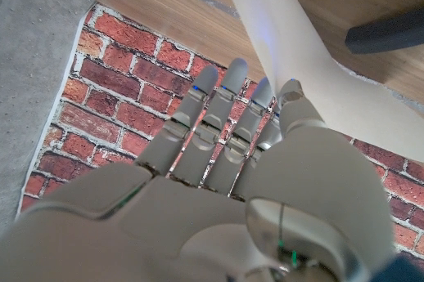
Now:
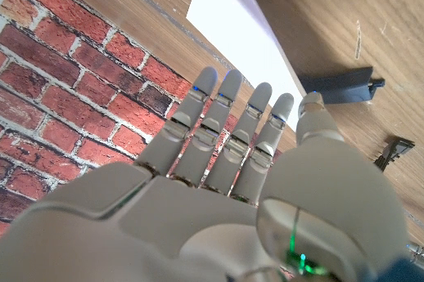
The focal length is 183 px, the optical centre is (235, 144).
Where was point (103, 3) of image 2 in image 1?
[150, 15]
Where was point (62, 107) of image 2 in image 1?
[132, 119]
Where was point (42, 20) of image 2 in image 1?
[107, 48]
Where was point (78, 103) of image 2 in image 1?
[143, 113]
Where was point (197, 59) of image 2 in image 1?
[246, 42]
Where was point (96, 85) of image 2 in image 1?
[155, 94]
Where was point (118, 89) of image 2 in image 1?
[172, 94]
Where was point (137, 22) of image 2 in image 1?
[182, 22]
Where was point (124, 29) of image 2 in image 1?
[169, 35]
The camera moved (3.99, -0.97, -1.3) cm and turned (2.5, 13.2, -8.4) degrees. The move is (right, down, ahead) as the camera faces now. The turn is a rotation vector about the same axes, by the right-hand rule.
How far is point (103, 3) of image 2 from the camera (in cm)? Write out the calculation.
Same point in image 1: (150, 15)
Lens distortion: small, but non-square pixels can throw off triangulation
Estimated depth ≈ 41.6 cm
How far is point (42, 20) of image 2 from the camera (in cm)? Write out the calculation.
Same point in image 1: (107, 48)
Lens distortion: small, but non-square pixels can throw off triangulation
Estimated depth ≈ 47.4 cm
